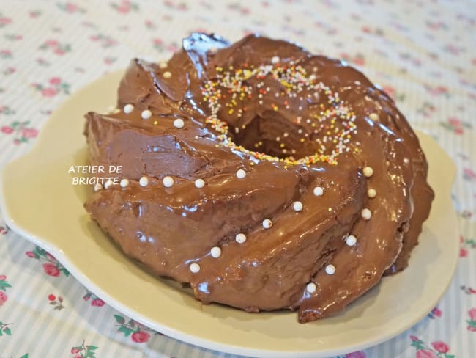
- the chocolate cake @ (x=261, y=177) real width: 23.0 cm.
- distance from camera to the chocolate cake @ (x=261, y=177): 46.5 cm.
